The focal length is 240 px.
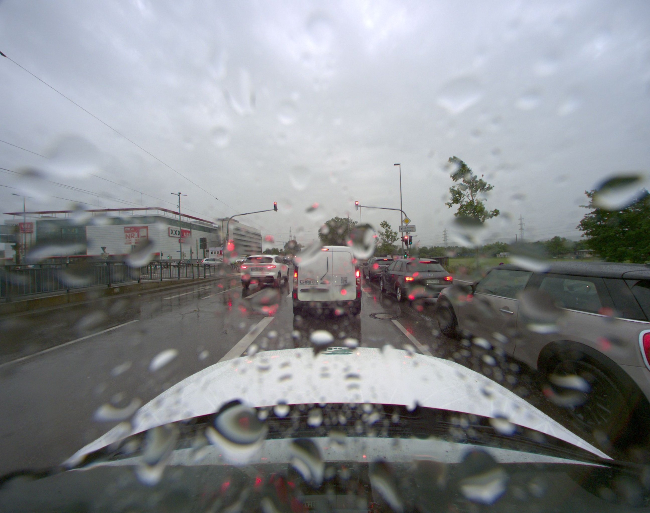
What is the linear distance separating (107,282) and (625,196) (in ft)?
164

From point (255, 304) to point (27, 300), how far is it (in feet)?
22.3

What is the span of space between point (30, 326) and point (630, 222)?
163 feet

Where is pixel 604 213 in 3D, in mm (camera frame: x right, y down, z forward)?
(33169, -4906, 29311)

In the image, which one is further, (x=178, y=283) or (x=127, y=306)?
(x=178, y=283)

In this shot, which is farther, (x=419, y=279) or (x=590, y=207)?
(x=590, y=207)

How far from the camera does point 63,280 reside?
767 centimetres

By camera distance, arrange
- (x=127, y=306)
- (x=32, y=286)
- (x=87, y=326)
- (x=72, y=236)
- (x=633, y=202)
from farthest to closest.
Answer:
(x=633, y=202) > (x=72, y=236) > (x=127, y=306) > (x=87, y=326) > (x=32, y=286)

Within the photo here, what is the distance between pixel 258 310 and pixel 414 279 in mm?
7328

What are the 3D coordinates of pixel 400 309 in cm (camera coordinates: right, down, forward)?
(214, 164, 734)

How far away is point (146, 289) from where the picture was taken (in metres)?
10.8

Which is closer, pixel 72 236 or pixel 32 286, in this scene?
pixel 32 286

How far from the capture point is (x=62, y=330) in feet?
24.8

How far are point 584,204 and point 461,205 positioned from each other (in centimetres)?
2758

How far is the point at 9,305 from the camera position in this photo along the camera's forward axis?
6296mm

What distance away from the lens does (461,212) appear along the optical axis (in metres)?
17.0

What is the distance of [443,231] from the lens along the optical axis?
22076 mm

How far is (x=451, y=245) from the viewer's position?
71.6 ft

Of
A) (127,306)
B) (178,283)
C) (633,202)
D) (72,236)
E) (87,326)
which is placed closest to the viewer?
(87,326)

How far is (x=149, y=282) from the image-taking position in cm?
1123

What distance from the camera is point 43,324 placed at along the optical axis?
22.9 feet

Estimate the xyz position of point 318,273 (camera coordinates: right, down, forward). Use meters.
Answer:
(-0.27, 0.44, 5.89)

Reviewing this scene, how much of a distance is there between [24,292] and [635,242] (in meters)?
46.9
